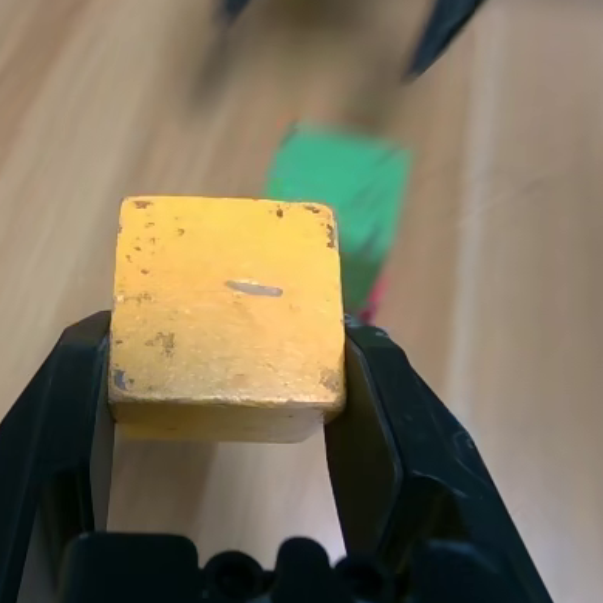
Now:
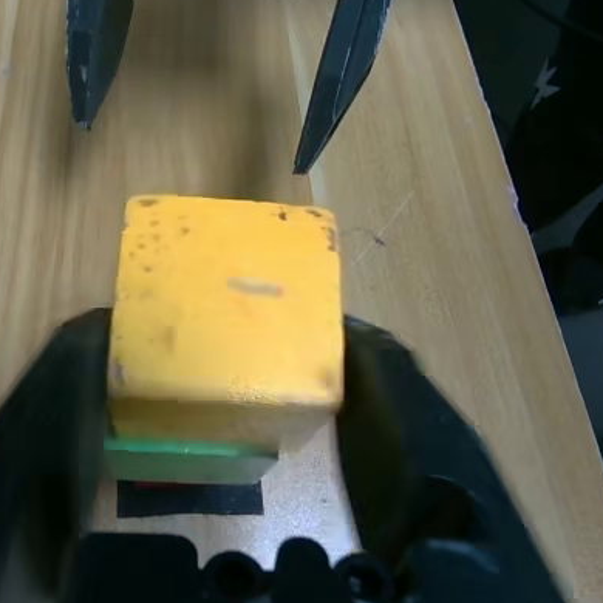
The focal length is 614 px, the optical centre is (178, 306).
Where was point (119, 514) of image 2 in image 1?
hidden
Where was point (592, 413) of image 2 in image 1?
out of view
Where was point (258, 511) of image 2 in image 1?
hidden
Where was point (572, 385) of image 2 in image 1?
out of view
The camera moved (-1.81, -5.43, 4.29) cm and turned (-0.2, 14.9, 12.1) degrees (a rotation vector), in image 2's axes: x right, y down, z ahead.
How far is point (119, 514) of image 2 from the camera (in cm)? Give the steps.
Match in image 1: hidden, so can't triangulate
Depth ≈ 20.3 cm
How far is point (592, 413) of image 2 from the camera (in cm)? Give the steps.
Match in image 1: out of view, so can't triangulate
Depth ≈ 39.2 cm
